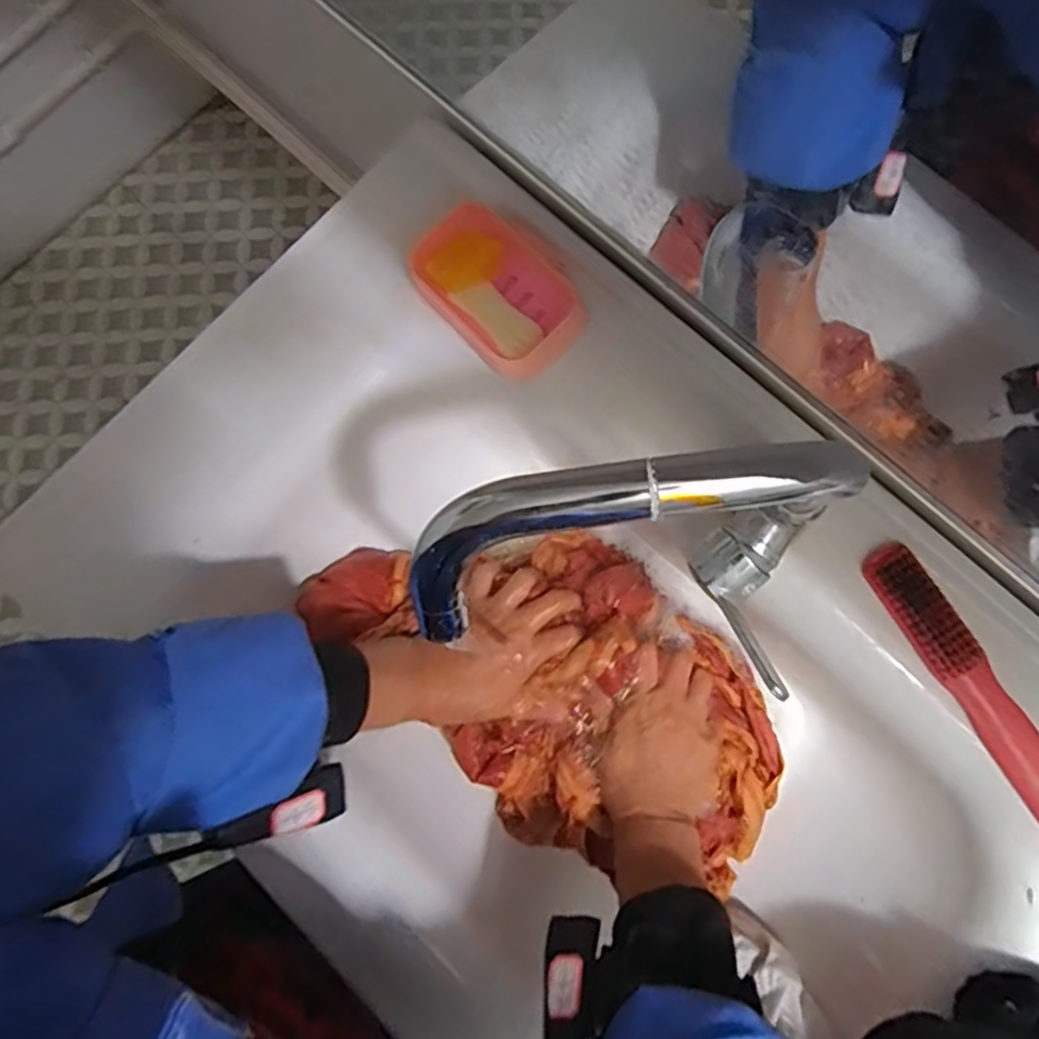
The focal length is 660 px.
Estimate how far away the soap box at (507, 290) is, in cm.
46.7
